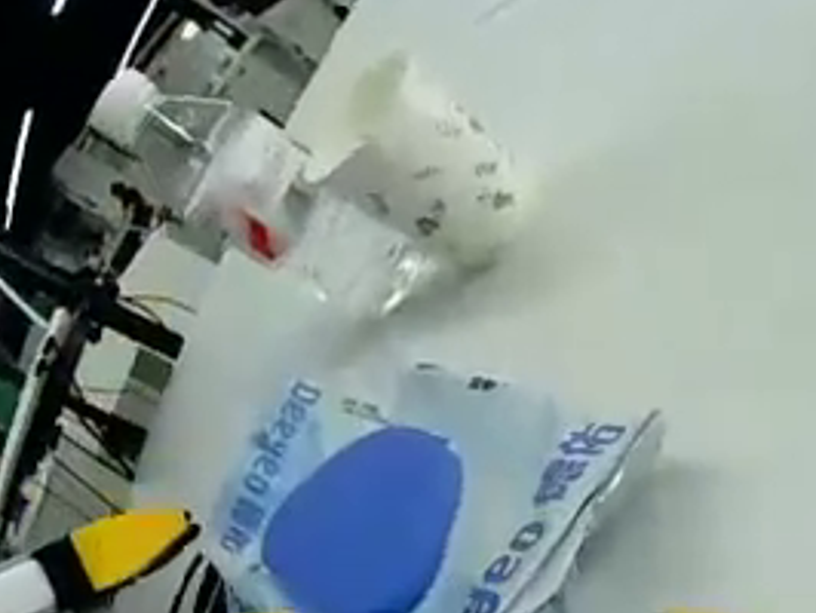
Edge to edge, the paper cup spans 0.052 m.
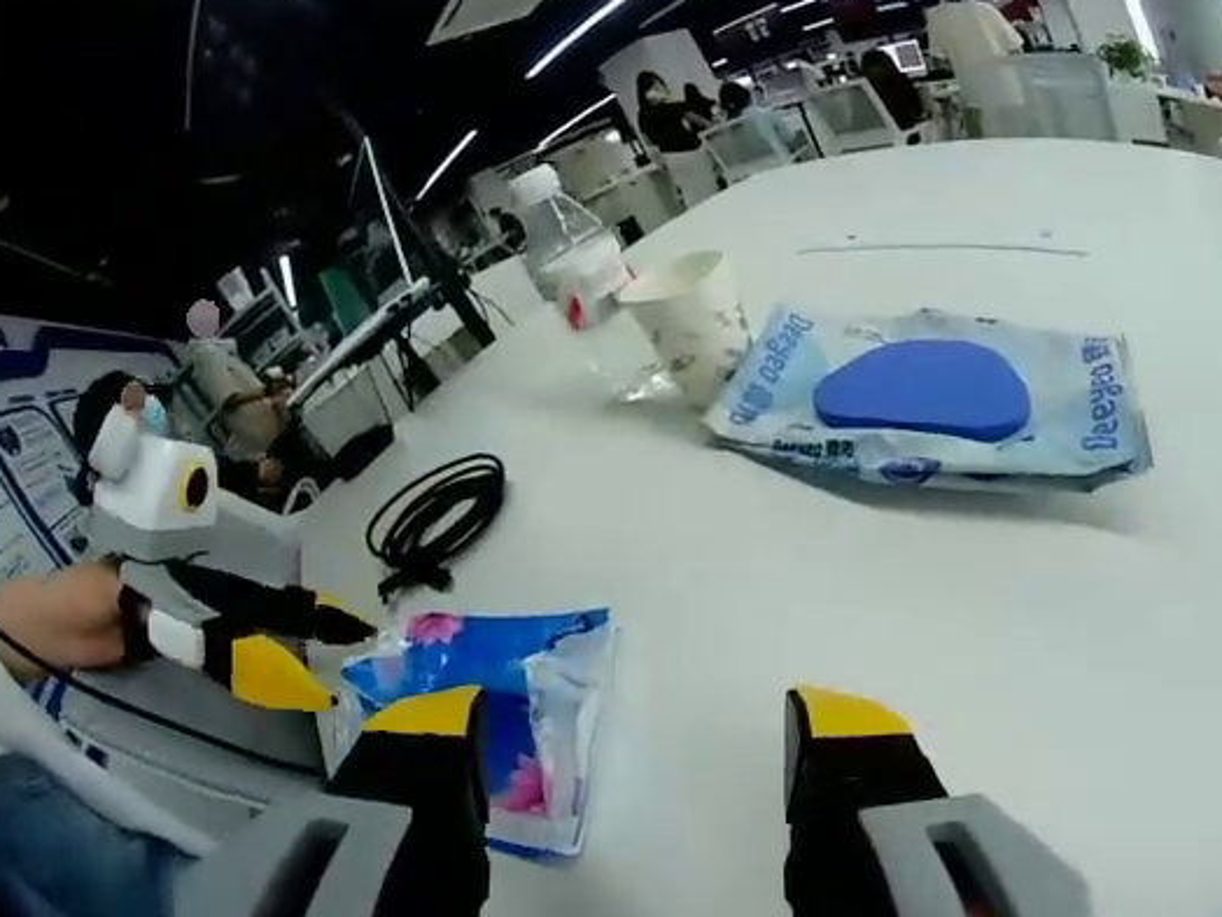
Edge to edge, the white cup spans 0.054 m.
